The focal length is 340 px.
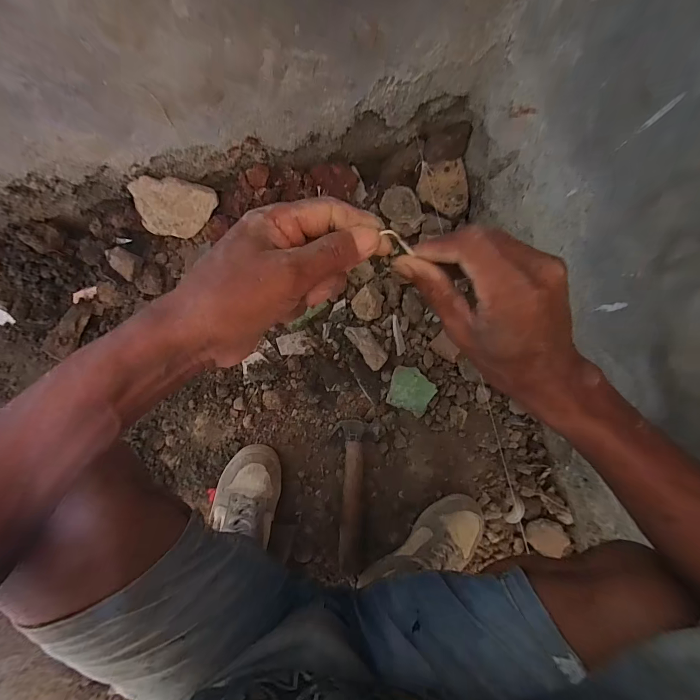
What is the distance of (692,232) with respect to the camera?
30.0cm

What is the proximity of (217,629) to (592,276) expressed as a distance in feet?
1.846

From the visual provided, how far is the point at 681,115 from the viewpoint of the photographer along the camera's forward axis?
0.927ft

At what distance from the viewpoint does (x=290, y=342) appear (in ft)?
2.057

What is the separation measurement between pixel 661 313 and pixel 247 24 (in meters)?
0.519

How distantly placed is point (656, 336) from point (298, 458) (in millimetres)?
537

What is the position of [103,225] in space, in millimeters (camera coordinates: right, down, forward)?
(-443, -224, 617)

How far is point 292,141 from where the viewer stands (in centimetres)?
55.6

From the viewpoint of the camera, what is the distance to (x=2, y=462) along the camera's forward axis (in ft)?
0.559

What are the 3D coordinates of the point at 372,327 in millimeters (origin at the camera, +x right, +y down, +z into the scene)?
(42, -42, 637)

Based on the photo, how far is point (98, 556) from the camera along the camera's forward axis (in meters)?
0.241

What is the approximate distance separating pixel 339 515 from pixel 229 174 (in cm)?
64.4

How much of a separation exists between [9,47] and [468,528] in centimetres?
83.9

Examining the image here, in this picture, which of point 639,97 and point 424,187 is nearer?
point 639,97

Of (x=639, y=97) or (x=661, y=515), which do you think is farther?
(x=639, y=97)

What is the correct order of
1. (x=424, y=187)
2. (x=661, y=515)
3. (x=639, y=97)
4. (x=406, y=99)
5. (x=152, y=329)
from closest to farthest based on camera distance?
(x=152, y=329) → (x=661, y=515) → (x=639, y=97) → (x=406, y=99) → (x=424, y=187)

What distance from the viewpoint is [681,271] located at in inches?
12.51

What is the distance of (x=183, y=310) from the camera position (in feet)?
0.581

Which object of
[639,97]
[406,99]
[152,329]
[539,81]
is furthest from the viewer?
[406,99]

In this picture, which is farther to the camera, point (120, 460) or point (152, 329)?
point (120, 460)

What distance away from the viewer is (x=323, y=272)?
19.7cm

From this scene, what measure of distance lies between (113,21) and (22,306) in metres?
0.517

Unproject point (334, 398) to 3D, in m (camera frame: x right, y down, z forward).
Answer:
(-0.029, 0.089, 0.635)
